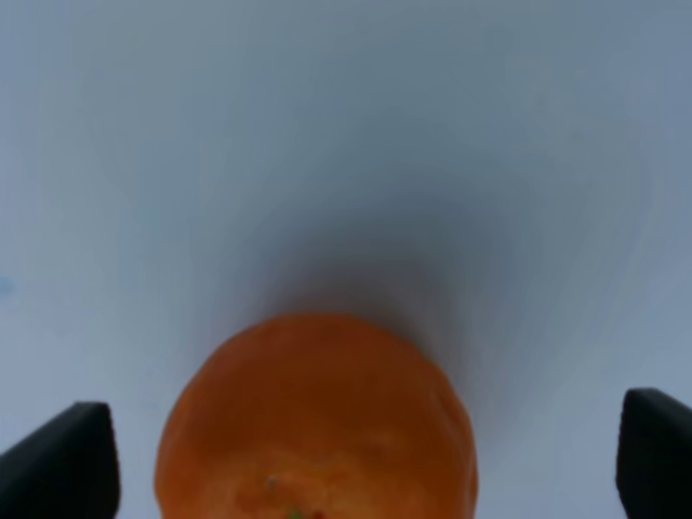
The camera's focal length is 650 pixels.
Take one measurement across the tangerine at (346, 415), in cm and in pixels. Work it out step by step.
Physical span ~ 6.9 cm
Edges: (170, 415), (467, 415)
Apparent span = 467 - 170 = 297 px
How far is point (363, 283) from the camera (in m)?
0.17
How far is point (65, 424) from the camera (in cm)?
10.5
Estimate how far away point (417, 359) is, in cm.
15.3
